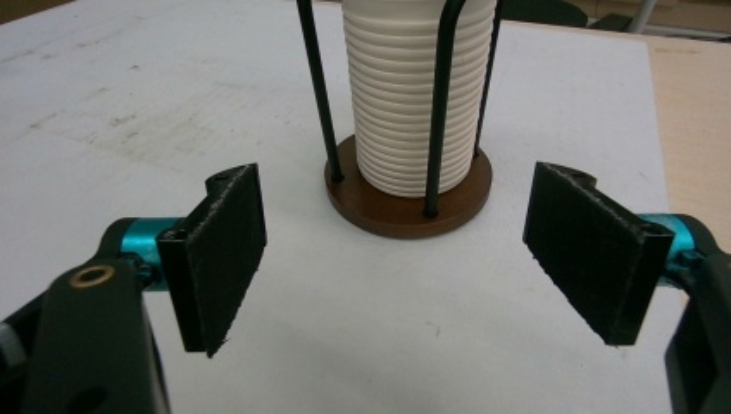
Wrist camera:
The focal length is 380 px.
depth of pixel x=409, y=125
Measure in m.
around 0.186 m
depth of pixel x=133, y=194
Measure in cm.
around 25.2 cm
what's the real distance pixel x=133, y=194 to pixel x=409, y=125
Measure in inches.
around 7.6 in
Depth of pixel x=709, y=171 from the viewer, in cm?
around 24.3 cm
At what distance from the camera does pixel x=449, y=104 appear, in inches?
around 7.3 in
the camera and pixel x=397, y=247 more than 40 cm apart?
no
